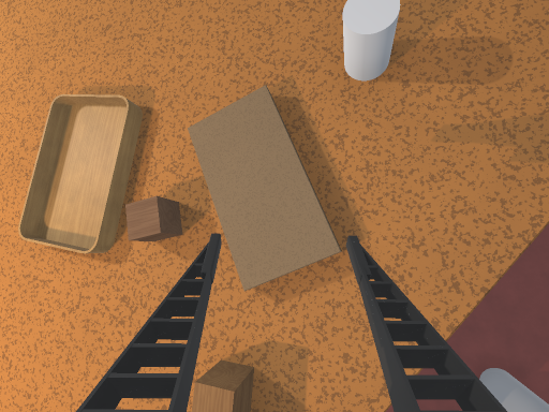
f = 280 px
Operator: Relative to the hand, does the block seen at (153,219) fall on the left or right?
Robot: Left
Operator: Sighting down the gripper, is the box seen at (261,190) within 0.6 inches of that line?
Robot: No
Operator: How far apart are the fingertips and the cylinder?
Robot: 8 inches
